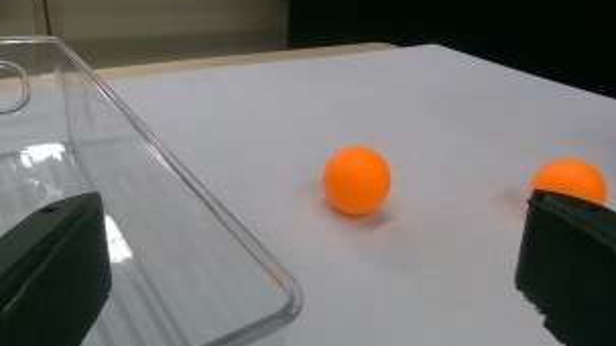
The real width of the small smooth orange plastic ball at (356,176) is roughly 0.037 meters.
The distance from the camera to the small smooth orange plastic ball at (356,176) comes out to 0.246 meters.
